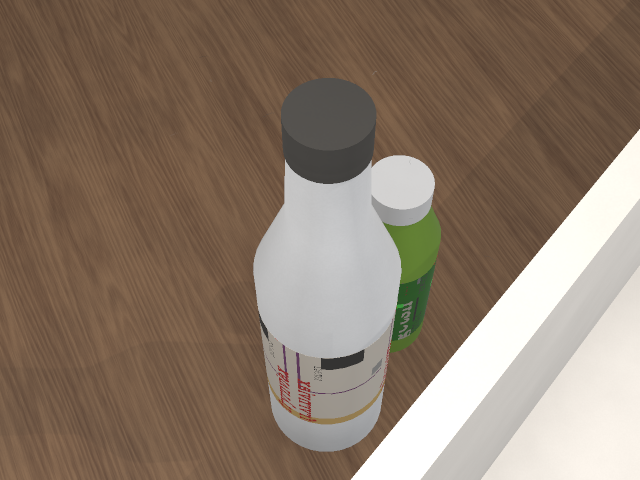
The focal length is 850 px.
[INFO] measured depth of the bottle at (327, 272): 310 mm
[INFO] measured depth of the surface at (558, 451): 441 mm
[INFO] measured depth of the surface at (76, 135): 561 mm
